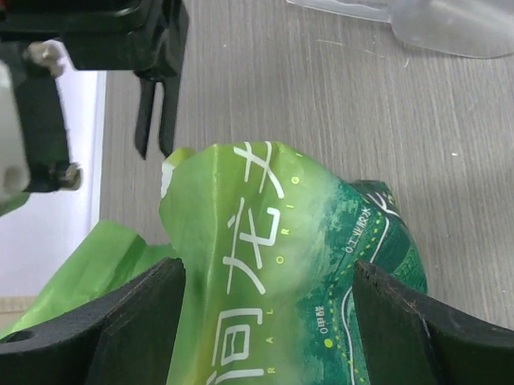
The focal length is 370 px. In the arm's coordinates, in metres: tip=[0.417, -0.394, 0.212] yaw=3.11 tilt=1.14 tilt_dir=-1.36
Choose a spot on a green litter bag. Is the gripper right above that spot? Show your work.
Green litter bag: pixel (268, 231)
Where the gripper would land: (267, 269)
Error right in the picture ≈ -0.016 m
Error up in the picture ≈ 0.023 m
Picture right, in the arm's axes = (cos(yaw), sin(yaw)) = (cos(3.11), sin(3.11)) = (-1.000, 0.032)
Picture up, in the arm's axes = (-sin(yaw), cos(yaw)) = (-0.032, -1.000)
Move = error right * picture right + error up * picture up = -0.016 * (-1.000, 0.032) + 0.023 * (-0.032, -1.000) = (0.015, -0.024) m
New position = tip + move = (0.417, -0.394) + (0.015, -0.024) = (0.432, -0.418) m
Distance to move = sqrt(0.015^2 + (-0.024)^2) = 0.028 m
Lined up (within 0.02 m)? 0.028 >= 0.02, so no
